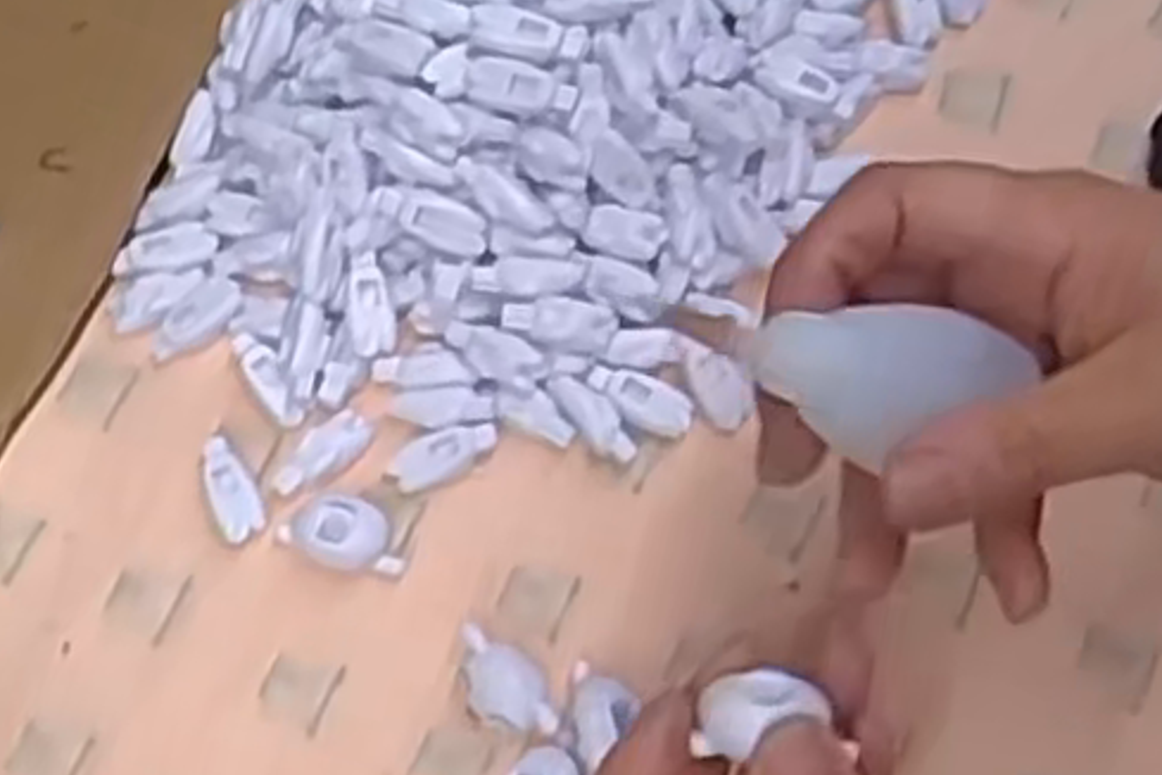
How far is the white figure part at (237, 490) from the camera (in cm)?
41.8
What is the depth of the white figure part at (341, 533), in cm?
40.7
